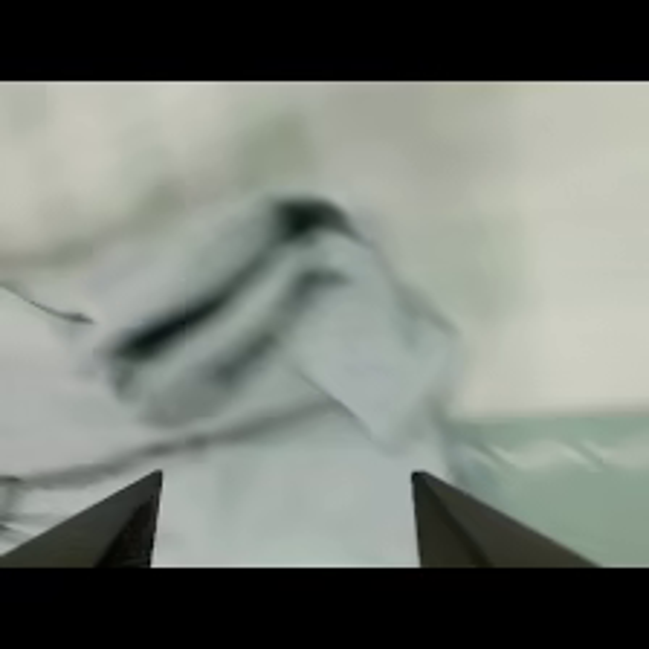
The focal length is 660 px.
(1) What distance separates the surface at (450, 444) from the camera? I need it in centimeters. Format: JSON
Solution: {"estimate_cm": 28.6}
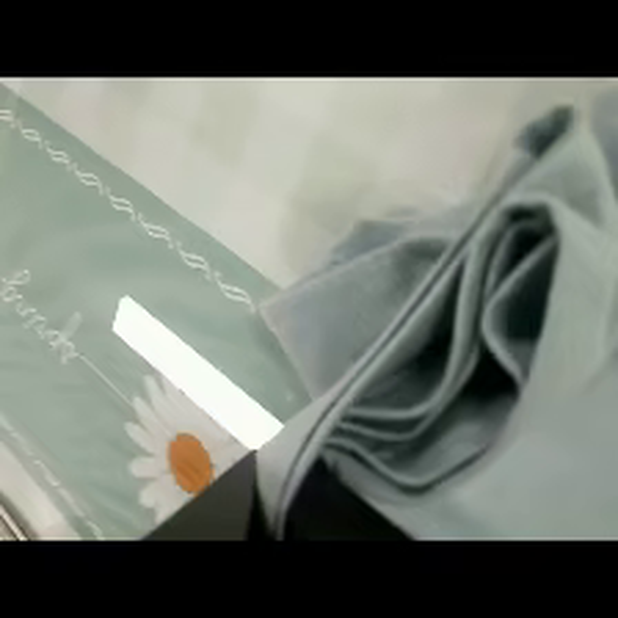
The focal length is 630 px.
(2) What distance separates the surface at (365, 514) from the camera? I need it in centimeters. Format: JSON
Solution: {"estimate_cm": 14.4}
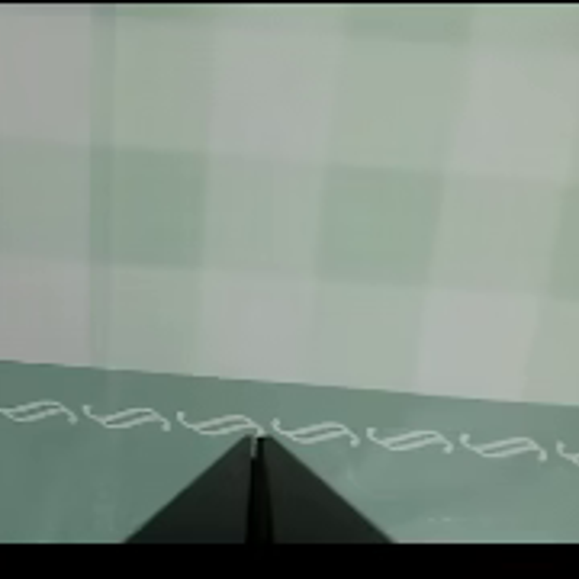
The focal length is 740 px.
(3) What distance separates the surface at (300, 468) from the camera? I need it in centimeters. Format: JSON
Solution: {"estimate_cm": 16.9}
